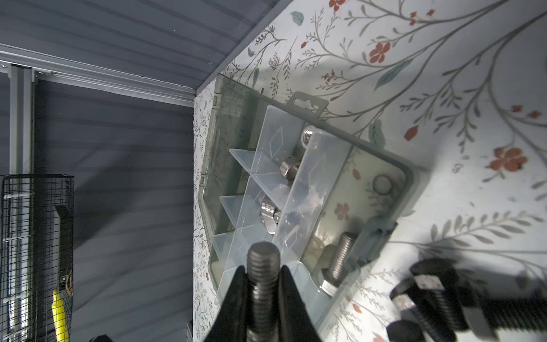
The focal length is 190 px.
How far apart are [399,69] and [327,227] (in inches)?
5.63

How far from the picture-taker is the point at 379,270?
0.519 ft

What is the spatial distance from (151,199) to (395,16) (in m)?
0.673

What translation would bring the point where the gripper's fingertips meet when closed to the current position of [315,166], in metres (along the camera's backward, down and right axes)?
(-0.065, -0.051, 0.044)

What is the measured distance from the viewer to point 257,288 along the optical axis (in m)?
0.082

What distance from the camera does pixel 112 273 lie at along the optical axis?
0.548m

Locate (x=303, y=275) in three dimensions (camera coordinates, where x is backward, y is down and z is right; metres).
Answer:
(-0.221, 0.118, 0.046)

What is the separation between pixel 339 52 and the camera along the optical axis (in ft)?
0.618

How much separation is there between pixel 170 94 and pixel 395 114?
0.636 metres

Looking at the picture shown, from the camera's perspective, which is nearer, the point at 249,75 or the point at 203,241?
the point at 249,75

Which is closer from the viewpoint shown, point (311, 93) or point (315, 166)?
point (315, 166)

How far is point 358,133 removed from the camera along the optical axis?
17.1 centimetres

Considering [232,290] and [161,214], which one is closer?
[232,290]

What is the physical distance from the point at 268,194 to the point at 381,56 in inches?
5.75

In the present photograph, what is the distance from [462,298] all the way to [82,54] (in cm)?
69.6

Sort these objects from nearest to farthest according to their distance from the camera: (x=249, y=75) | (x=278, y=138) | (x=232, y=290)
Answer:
(x=232, y=290)
(x=278, y=138)
(x=249, y=75)

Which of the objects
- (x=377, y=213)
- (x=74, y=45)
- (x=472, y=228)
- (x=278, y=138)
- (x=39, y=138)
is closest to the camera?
(x=472, y=228)

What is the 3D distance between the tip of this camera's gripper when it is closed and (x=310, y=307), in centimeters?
16.0

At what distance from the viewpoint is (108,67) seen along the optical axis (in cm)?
49.8

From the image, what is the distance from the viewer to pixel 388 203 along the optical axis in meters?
0.152

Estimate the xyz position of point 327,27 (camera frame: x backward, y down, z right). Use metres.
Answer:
(-0.200, -0.136, 0.066)

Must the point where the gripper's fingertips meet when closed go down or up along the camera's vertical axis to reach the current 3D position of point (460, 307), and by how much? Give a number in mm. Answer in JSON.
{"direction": "down", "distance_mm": 26}

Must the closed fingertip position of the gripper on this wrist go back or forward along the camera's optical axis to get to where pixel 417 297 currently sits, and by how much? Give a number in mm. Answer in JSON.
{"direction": "forward", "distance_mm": 30}

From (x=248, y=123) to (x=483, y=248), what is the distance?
233 millimetres

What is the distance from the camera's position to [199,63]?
487 millimetres

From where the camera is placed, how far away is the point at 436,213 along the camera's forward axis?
129 millimetres

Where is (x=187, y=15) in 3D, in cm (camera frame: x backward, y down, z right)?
(-32.7, -24.2, -13.0)
